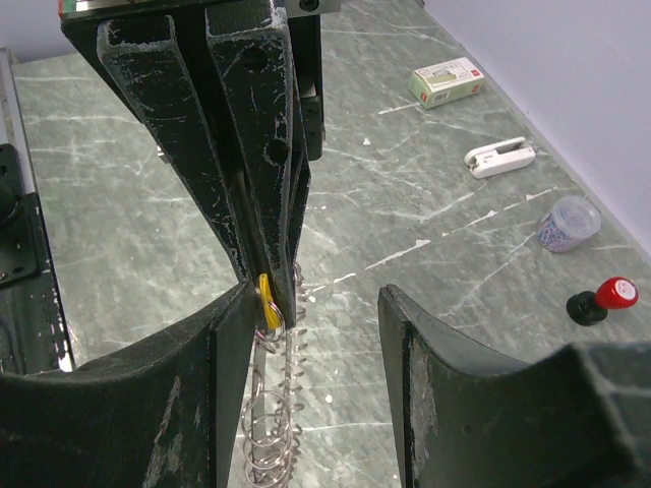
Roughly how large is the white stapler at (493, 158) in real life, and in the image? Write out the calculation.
True size: about 10.2 cm
Endpoints: (468, 166), (532, 148)
Apparent size = sqrt((532 - 468)^2 + (166 - 148)^2) = 66 px
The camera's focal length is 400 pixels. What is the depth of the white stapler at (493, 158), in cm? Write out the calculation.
Distance from the camera = focal length * true size / apparent size = 400 * 10.2 / 66 = 61.8 cm
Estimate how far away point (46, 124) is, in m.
0.545
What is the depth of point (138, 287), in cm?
45.3
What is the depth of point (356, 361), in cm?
44.3
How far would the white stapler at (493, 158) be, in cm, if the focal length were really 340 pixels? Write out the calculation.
Distance from the camera = focal length * true size / apparent size = 340 * 10.2 / 66 = 52.5 cm
